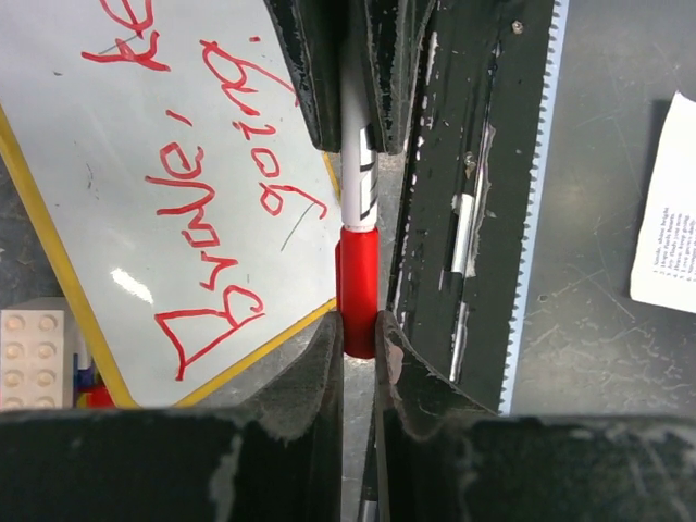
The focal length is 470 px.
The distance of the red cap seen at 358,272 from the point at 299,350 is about 0.269 metres.
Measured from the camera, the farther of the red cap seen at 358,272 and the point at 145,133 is the point at 145,133.
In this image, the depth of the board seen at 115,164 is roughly 0.224 metres.
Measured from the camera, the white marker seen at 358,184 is 0.124 metres away.
